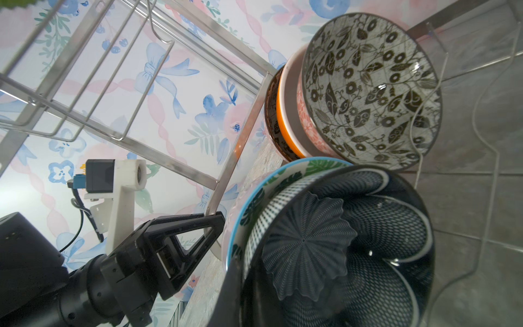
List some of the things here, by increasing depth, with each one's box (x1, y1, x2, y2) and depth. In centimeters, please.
pink patterned bowl: [297, 72, 341, 159]; 14.1 cm
floral patterned bowl: [276, 45, 325, 158]; 14.8 cm
floral patterned bowl: [302, 13, 442, 170]; 15.6 cm
floral patterned bowl: [265, 67, 300, 162]; 16.6 cm

